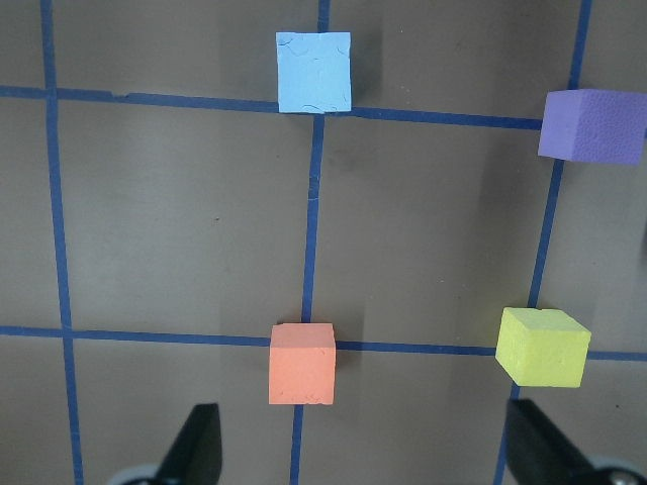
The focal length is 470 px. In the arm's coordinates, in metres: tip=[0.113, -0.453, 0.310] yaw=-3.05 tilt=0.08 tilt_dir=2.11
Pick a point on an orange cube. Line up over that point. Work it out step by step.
Orange cube: at (301, 348)
Going straight down, the gripper lands at: (326, 242)
Offset right in the picture ≈ -0.026 m
Offset up in the picture ≈ -0.088 m
Picture right, in the arm's axes = (cos(yaw), sin(yaw)) = (cos(-3.05), sin(-3.05)) = (-0.996, -0.091)
Picture up, in the arm's axes = (-sin(yaw), cos(yaw)) = (0.091, -0.996)
Move = offset right × picture right + offset up × picture up = -0.026 × (-0.996, -0.091) + (-0.088) × (0.091, -0.996) = (0.018, 0.090) m
New position = tip + move = (0.113, -0.453) + (0.018, 0.090) = (0.131, -0.363) m
Length of the move = √(0.018² + 0.090²) = 0.092 m
Lined up to begin with (within 0.02 m)? 0.092 ≥ 0.02, so no
